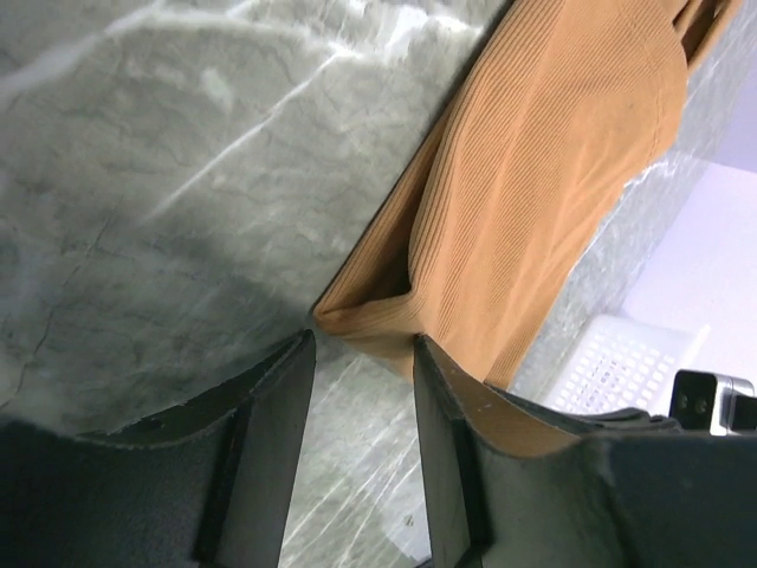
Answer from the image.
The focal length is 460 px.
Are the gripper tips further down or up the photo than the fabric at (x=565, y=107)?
down
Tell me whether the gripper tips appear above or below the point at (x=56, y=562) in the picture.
above
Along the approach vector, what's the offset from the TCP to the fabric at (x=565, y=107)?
around 0.082 metres
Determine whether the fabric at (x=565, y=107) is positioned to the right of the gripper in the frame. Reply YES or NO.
YES
